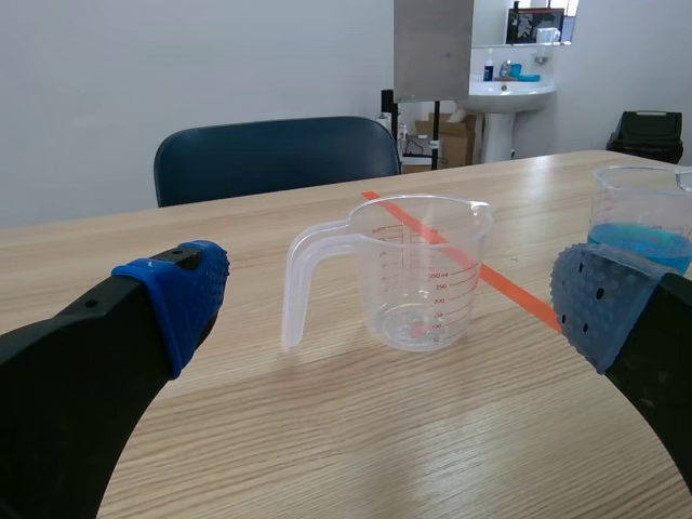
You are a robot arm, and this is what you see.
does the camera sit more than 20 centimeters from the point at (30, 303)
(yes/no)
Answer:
Yes
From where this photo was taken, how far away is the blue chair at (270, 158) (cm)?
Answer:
69.0 centimeters from the camera.
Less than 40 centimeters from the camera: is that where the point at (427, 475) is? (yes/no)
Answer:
Yes
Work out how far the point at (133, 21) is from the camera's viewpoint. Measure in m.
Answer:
Approximately 1.135 meters.
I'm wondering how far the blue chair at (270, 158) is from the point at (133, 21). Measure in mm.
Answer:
Best guess: 802 millimeters.
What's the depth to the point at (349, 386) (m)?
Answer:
Maybe 0.263 meters.
